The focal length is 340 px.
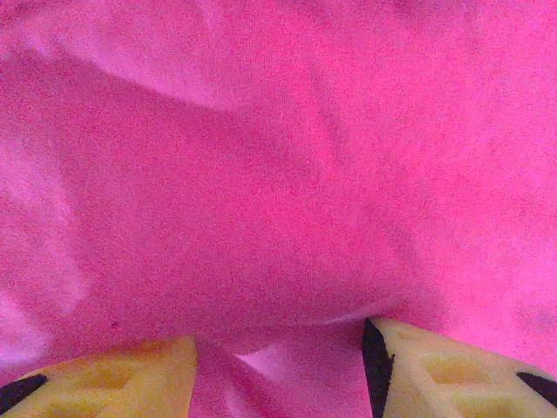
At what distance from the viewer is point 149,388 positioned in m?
0.06

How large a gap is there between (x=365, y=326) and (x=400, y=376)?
0.02 m

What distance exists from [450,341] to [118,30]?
0.10 m

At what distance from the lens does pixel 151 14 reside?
71 mm

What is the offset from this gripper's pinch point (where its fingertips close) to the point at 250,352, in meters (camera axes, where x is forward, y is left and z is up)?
(0.005, 0.008, -0.006)

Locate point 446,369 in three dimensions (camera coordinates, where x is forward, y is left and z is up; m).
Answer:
(0.070, -0.036, -0.033)

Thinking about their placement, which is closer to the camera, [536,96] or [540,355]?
[536,96]

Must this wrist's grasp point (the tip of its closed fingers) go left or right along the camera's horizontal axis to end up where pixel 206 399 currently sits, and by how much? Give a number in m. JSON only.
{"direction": "left", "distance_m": 0.021}

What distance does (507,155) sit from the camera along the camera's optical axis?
87 millimetres

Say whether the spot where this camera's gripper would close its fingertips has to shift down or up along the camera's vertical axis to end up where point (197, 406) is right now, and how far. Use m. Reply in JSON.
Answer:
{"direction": "down", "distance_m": 0.023}

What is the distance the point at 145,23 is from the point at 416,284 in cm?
9.3

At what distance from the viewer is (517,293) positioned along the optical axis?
98 millimetres

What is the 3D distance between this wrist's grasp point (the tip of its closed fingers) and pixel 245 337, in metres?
0.009

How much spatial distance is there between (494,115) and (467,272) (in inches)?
1.67

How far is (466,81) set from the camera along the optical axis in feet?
0.27

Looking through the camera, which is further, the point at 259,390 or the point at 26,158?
the point at 259,390

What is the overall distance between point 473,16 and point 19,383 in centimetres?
12.1

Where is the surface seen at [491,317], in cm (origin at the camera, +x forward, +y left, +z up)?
(10.1, -6.4, -3.2)

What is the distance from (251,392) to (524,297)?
8.5cm

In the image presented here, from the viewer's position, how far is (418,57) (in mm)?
79

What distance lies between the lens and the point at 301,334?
3.83 inches

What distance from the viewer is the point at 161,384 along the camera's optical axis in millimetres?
68

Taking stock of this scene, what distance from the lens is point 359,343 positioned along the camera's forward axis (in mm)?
99

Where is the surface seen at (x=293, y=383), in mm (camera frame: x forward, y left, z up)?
(101, -6, -51)
